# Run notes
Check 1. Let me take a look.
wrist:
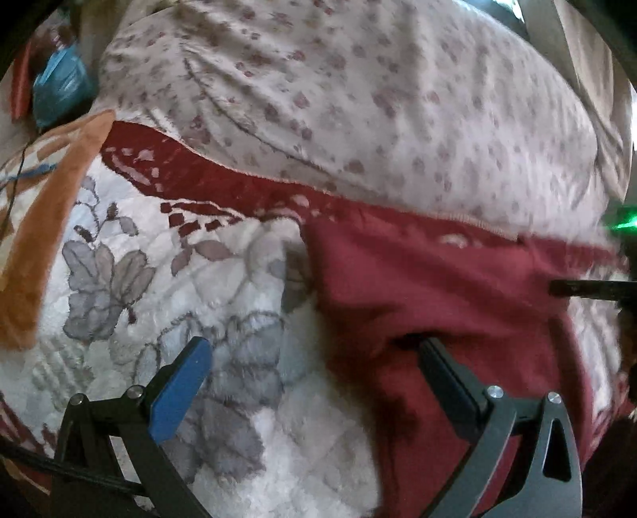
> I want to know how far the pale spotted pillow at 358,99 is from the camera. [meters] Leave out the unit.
0.340
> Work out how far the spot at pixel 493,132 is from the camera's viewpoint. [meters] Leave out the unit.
0.352
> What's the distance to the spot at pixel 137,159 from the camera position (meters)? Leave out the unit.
0.248
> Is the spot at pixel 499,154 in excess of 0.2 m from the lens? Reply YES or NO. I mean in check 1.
YES
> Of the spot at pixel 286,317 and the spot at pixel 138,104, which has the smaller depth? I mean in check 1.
spot at pixel 286,317
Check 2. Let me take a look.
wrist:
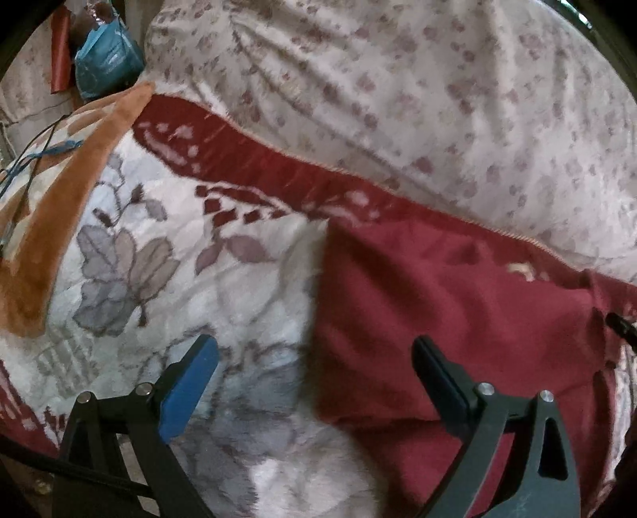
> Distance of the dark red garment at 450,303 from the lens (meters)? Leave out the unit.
0.140
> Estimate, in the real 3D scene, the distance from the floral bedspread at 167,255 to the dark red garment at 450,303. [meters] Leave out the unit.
0.246
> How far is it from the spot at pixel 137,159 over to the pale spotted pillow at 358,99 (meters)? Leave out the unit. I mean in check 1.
0.358
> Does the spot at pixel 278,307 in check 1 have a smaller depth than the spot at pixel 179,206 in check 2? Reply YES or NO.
YES
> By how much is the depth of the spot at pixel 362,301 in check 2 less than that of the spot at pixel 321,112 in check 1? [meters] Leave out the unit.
0.199
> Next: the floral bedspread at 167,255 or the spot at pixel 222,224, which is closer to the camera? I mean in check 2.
floral bedspread at 167,255
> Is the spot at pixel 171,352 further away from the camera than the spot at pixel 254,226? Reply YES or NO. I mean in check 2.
NO
